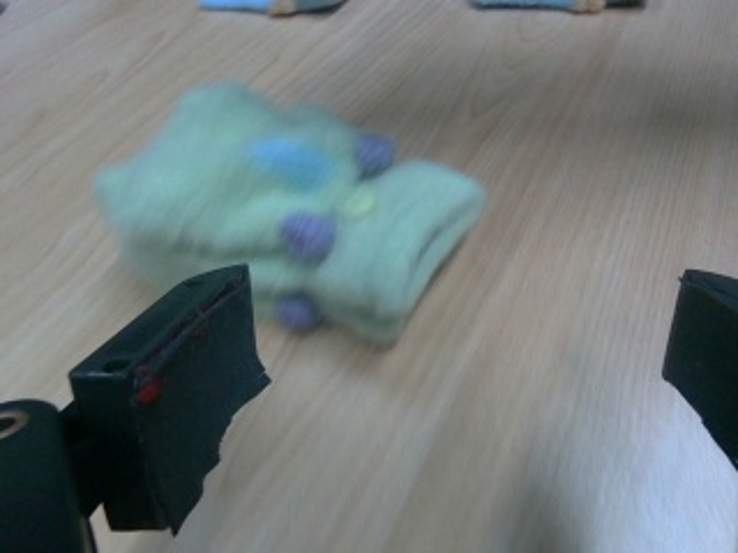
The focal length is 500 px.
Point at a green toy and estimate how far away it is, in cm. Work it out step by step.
Position in the image: (261, 187)
Opposite edges: (133, 160), (439, 264)
Size in pixels = √((439 - 133)² + (264 - 160)²) = 323 px
True size ≈ 10.5 cm
Distance = focal length × true size / size in pixels = 500 × 10.5 / 323 = 16.3 cm
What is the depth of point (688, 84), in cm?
24.3
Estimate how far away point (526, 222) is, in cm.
19.5
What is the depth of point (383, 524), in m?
0.131
